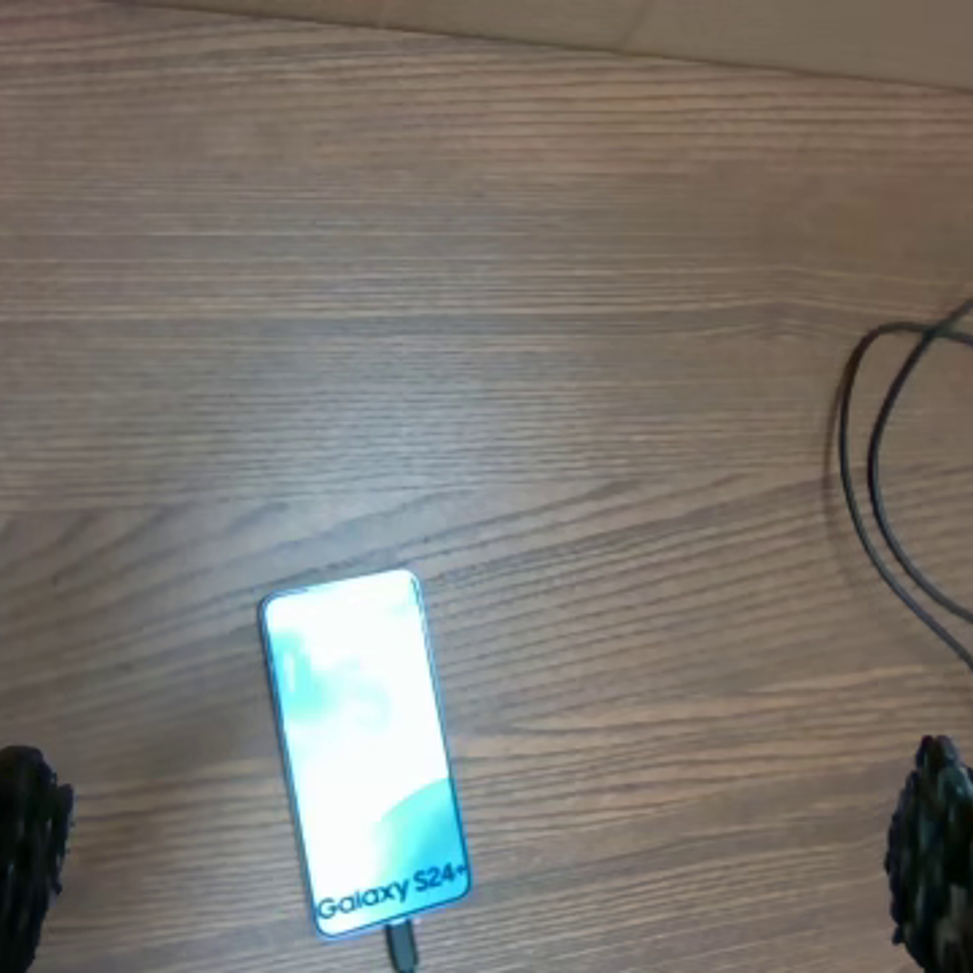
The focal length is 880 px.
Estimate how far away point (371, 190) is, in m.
0.461
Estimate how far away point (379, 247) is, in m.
0.458
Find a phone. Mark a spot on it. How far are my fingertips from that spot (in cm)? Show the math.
Where the fingertips would meet: at (482, 799), depth ≈ 9.5 cm
Phone: at (360, 744), depth ≈ 41.1 cm
Ahead = object depth − fingertip depth = 41.1 − 9.5 = 31.6 cm
Right of the fingertips ≈ -6.0 cm
Down from the fingertips ≈ 8.6 cm
Distance = √(ahead² + right² + down²) = √(31.6² + (-6.0)² + 8.6²) = 33.3 cm
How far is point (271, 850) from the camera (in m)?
0.401
